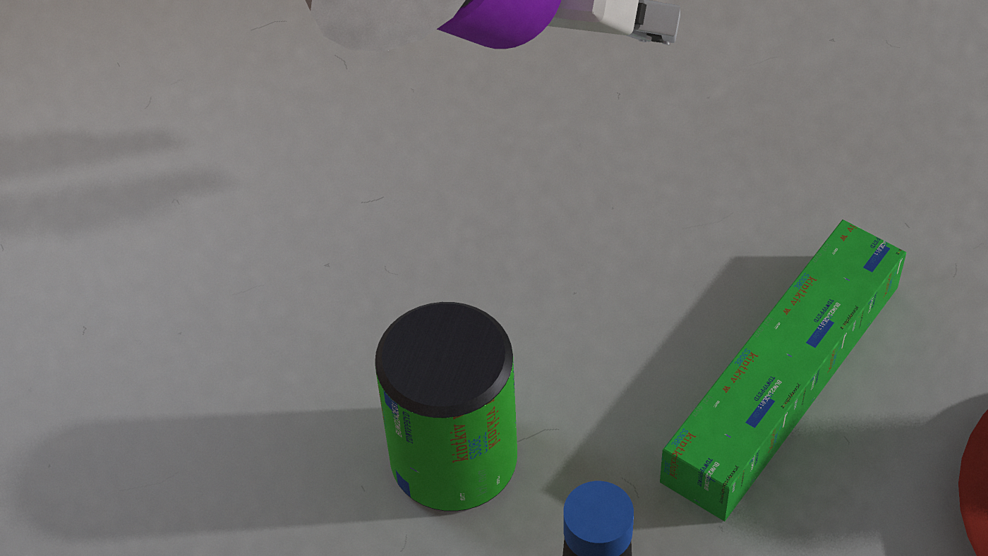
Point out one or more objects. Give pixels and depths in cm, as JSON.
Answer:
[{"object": "box", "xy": [781, 370], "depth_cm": 104.0}]

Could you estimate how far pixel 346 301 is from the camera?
1.126 meters

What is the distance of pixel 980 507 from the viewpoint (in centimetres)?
100.6

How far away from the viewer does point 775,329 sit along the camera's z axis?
1.057 metres

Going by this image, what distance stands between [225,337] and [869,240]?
395 mm

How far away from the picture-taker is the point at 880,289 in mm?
1076

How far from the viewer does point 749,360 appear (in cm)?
104.5

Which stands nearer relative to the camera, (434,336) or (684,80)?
(434,336)

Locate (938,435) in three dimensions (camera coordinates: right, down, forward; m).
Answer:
(0.258, 0.092, 1.055)

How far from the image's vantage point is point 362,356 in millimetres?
1101

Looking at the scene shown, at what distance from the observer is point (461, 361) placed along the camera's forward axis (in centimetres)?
96.5

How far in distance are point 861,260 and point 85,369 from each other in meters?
0.472

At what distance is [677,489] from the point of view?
3.395 feet

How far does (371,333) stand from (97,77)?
0.962 ft

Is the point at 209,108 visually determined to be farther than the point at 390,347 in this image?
Yes

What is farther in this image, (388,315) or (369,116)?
(369,116)

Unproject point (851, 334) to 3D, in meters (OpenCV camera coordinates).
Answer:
(0.211, 0.033, 1.069)

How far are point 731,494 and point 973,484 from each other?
136 millimetres
